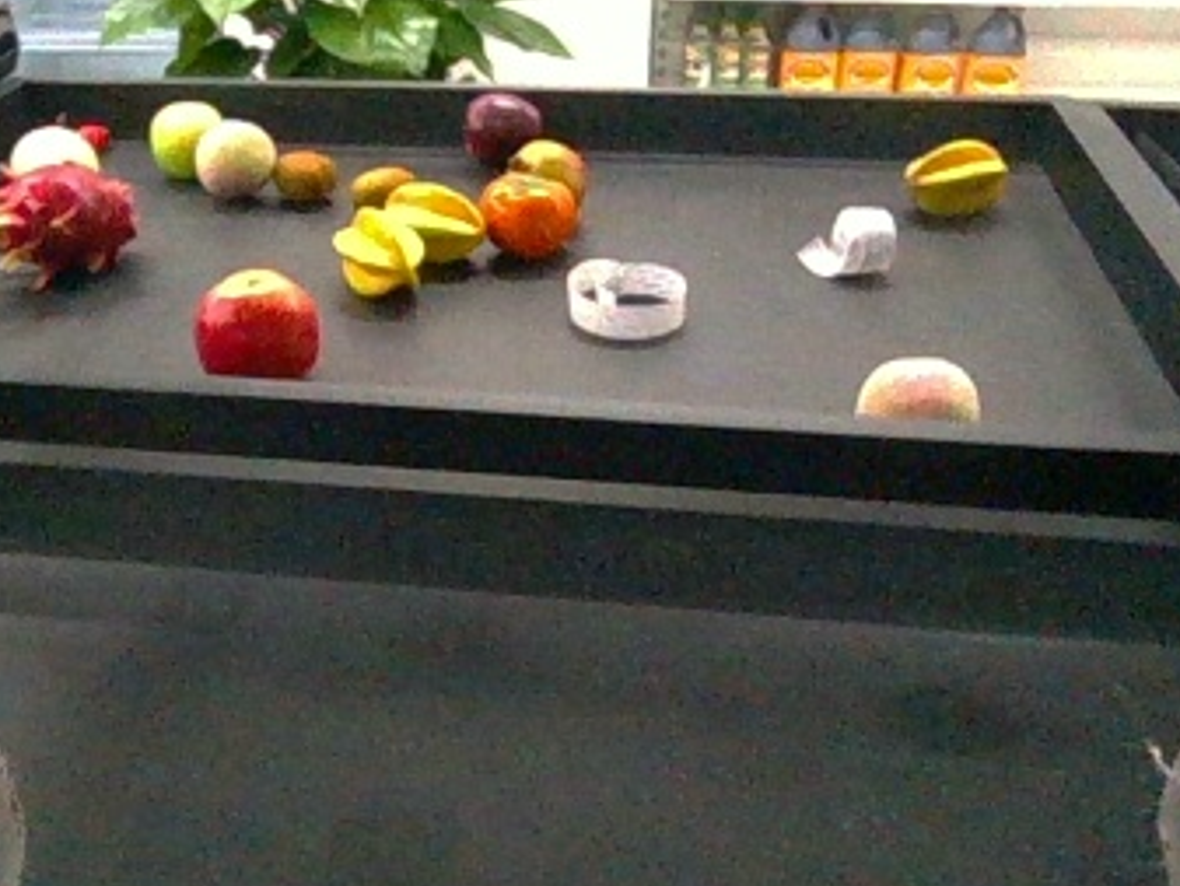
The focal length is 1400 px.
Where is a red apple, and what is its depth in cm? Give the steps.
Pixel: (253, 316)
Edge pixels: (197, 323), (316, 323)
Size in the image = 316 - 197 = 119 px
Actual size ≈ 9.0 cm
Depth = focal length × actual size / size in the image = 1400 × 9.0 / 119 = 105.9 cm
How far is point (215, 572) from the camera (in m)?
0.862
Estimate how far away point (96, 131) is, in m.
1.584
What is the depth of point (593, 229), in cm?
134.9
